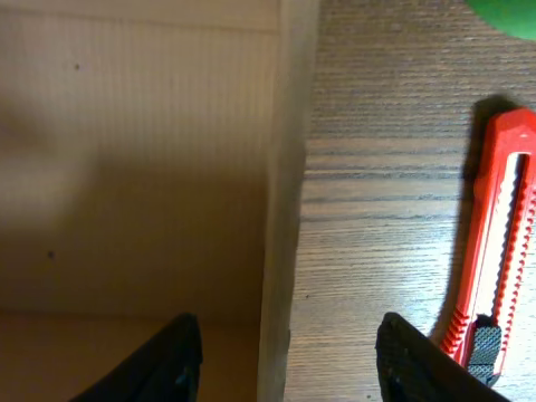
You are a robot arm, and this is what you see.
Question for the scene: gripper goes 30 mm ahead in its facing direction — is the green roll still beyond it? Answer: yes
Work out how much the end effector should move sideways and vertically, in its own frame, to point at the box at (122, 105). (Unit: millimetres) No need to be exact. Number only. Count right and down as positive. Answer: -68, -43
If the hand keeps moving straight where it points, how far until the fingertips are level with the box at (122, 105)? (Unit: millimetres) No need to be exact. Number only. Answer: 76
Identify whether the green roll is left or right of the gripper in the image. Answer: right
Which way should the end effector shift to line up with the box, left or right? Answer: left
